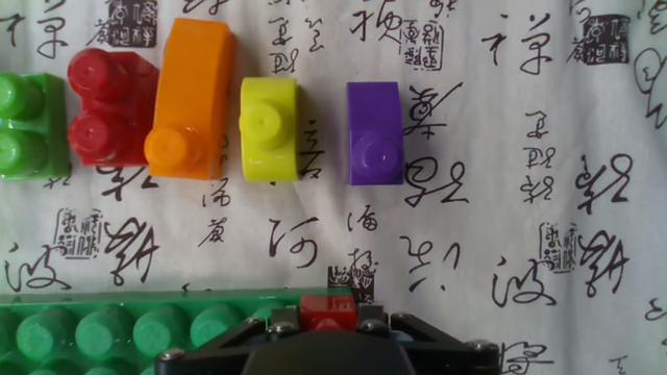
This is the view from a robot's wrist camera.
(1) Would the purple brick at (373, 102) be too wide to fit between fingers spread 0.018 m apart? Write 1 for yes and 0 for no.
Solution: 1
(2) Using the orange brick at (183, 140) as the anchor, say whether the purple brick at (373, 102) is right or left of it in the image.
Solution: right
